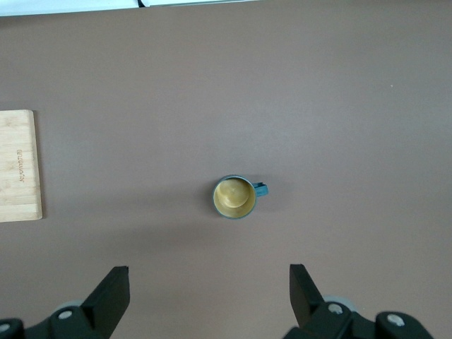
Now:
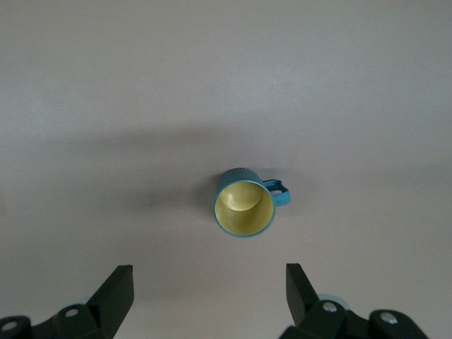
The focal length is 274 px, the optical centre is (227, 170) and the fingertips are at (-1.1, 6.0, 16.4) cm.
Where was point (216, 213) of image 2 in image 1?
[215, 202]
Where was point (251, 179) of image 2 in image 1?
[239, 177]
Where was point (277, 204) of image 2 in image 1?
[258, 194]
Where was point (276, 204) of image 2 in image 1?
[257, 194]
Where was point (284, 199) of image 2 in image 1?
[263, 190]
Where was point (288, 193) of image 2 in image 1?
[266, 186]
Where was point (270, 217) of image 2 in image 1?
[253, 204]
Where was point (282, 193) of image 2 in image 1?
[261, 186]
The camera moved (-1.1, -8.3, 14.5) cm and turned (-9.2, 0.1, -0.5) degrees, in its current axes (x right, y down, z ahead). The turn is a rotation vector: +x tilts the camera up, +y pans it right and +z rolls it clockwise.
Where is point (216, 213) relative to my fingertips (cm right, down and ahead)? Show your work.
Same point in image 1: (215, 202)
Lens distortion: small
Corrected for the turn = (215, 202) rotated by (9.2, -0.1, 0.5) degrees = (215, 158)
Disparity in y = 158 − 213 = -55 px
Pixels from centre = 158 − 170 = -12 px
Depth = (focal length × move down − pixels from centre × move ahead) / disparity = (274 × (-8.3) − (-12) × 14.5) / (-55) = (-2274.2 − (-174)) / (-55) = -2100.2 / (-55) = 38.2 cm
Right of the camera = (x − centre x) × depth / focal length = (216 − 227) × 38.2 / 274 = -1.5 cm
Down from the camera = (y − centre y) × depth / focal length = (213 − 170) × 38.2 / 274 = 6.0 cm
Offset = (right, down, depth) − fingertips = (-1.5, 6.0, 38.2) − (-1.1, 6.0, 16.4) = (-0.4, 0.0, 21.8) cm
Between the fingers? no
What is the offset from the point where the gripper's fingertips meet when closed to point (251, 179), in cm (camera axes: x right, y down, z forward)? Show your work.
Same point in image 1: (239, 177)
Lens distortion: small
Corrected for the turn = (239, 177) rotated by (9.2, -0.1, 0.5) degrees = (239, 133)
Disparity in y = 133 − 179 = -46 px
Pixels from centre = 133 − 170 = -37 px
Depth = (focal length × move down − pixels from centre × move ahead) / disparity = (274 × (-8.3) − (-37) × 14.5) / (-46) = (-2274.2 − (-536.5)) / (-46) = -1737.7 / (-46) = 37.8 cm
Right of the camera = (x − centre x) × depth / focal length = (251 − 227) × 37.8 / 274 = 3.3 cm
Down from the camera = (y − centre y) × depth / focal length = (179 − 170) × 37.8 / 274 = 1.2 cm
Offset = (right, down, depth) − fingertips = (3.3, 1.2, 37.8) − (-1.1, 6.0, 16.4) = (4.4, -4.8, 21.4) cm
Between the fingers? no
